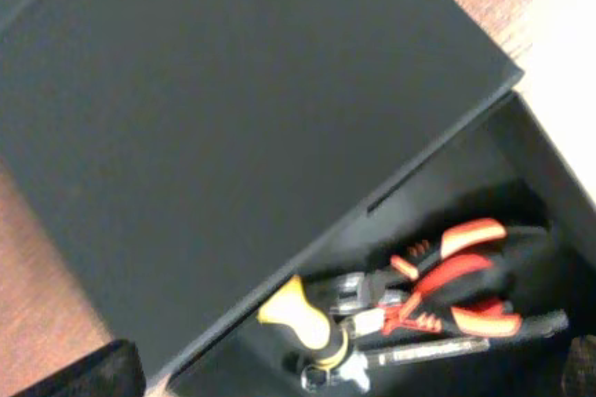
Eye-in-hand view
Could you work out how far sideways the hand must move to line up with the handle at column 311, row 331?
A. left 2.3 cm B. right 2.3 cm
A. left 2.3 cm

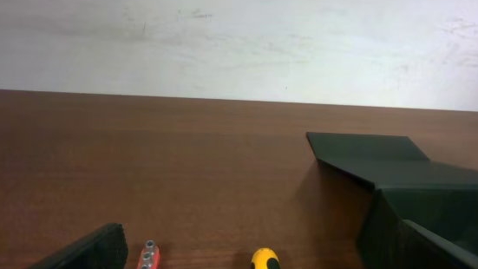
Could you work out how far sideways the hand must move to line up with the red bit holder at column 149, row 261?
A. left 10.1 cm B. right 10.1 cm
A. left 10.1 cm

